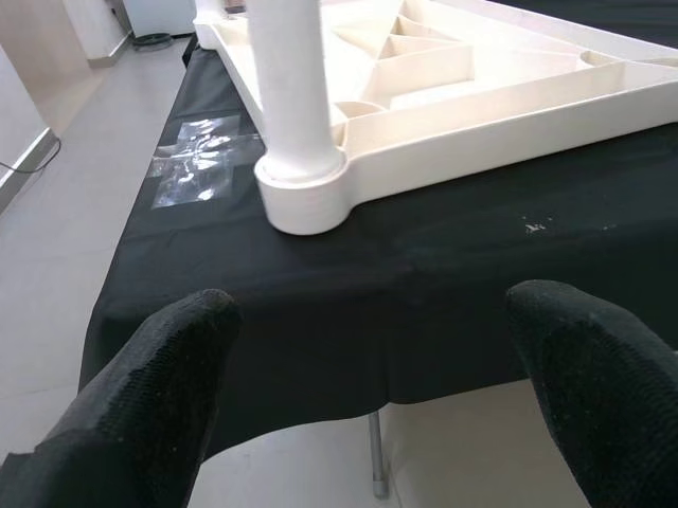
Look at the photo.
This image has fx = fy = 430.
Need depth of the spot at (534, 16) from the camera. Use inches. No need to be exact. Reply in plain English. The range from the camera to the spot at (534, 16) is 16 inches.
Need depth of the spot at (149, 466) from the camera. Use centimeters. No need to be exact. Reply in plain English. The spot at (149, 466) has a depth from the camera of 6 centimeters.
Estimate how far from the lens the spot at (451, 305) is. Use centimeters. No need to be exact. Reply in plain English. From the lens, the spot at (451, 305) is about 21 centimeters away.
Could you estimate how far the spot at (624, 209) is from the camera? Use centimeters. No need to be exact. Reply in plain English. The depth of the spot at (624, 209) is 23 centimeters.
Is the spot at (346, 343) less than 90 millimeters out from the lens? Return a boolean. false
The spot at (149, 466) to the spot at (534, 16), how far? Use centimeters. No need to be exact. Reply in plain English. Measured in 3D, the distance from the spot at (149, 466) to the spot at (534, 16) is 47 centimeters.
